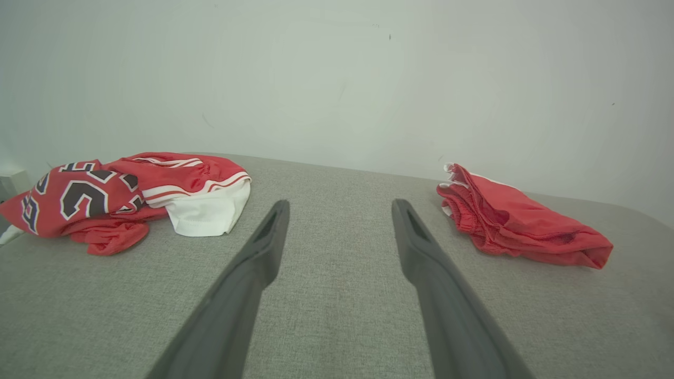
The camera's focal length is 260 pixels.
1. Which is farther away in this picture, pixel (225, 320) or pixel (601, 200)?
pixel (601, 200)
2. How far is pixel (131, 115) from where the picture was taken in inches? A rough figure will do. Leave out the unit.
24
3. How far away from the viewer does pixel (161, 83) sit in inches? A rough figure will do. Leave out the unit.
23
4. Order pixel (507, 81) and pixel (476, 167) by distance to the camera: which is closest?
pixel (507, 81)
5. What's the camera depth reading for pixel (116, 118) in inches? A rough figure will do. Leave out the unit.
24
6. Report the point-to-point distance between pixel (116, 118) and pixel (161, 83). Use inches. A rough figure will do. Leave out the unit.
6
